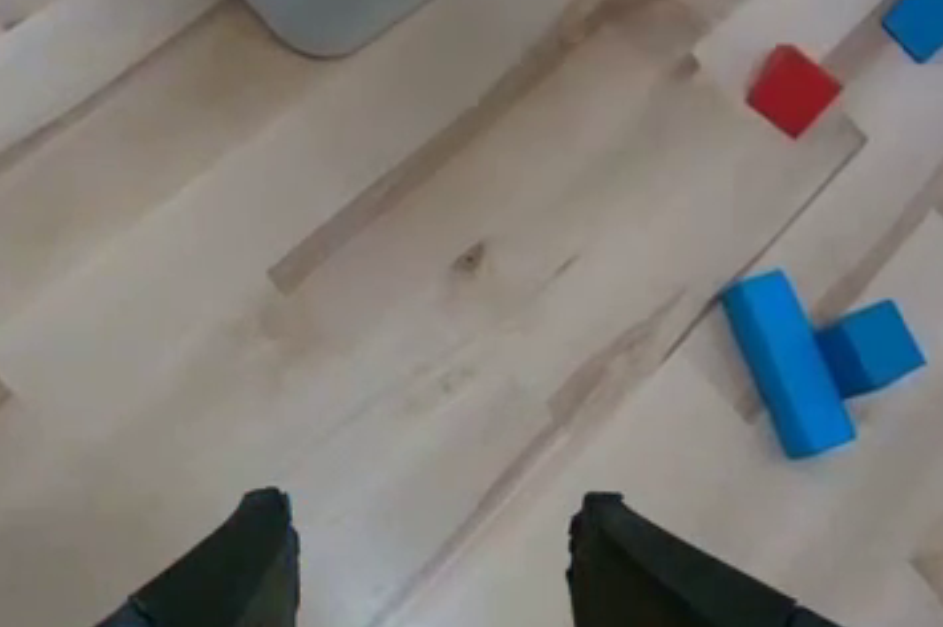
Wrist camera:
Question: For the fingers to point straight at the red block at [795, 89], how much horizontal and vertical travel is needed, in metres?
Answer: 0.189 meters to the right; 0.047 meters up

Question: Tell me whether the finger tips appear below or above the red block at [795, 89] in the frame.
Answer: Below

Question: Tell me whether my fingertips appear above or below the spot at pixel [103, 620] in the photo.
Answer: Above

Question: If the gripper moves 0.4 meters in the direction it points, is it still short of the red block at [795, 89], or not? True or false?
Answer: False

